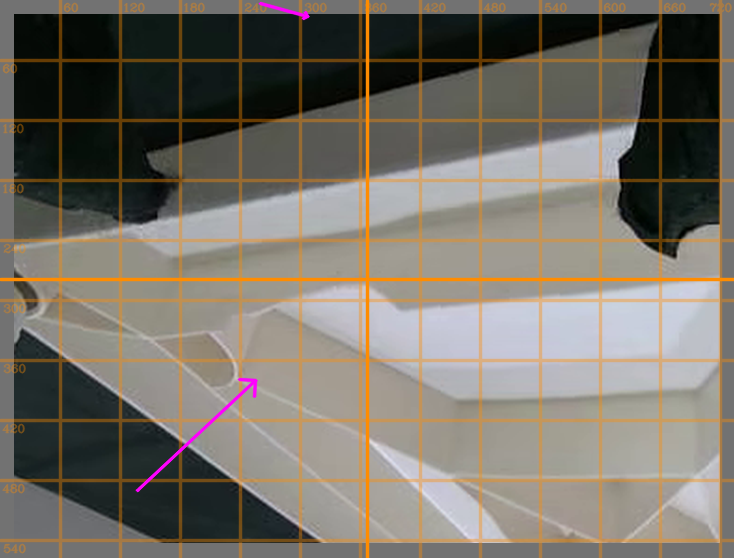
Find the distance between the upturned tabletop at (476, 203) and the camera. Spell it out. twenty centimetres
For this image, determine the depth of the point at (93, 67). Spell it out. nine centimetres
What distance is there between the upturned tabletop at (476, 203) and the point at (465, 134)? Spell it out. five centimetres
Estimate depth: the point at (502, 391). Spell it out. twenty-seven centimetres
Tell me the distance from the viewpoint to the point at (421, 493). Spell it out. thirty-seven centimetres
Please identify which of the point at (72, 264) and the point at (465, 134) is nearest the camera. the point at (465, 134)
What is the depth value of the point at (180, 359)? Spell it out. twenty-six centimetres
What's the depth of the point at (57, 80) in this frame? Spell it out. eight centimetres
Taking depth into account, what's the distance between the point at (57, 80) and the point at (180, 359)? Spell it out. nineteen centimetres
